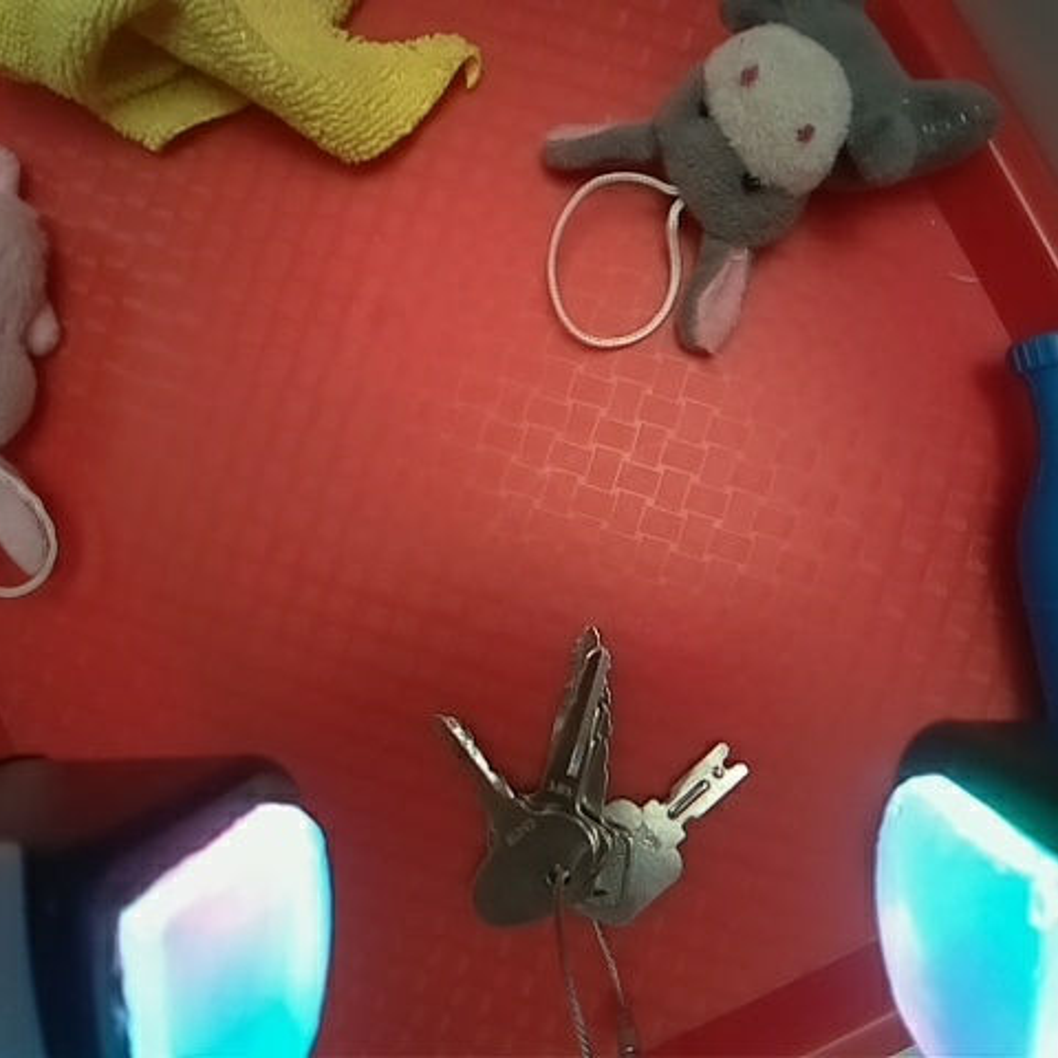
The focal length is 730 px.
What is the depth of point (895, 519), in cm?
16.8
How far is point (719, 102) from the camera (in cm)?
13.9
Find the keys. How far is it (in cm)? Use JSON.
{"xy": [580, 816], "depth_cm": 16.4}
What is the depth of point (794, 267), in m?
0.170
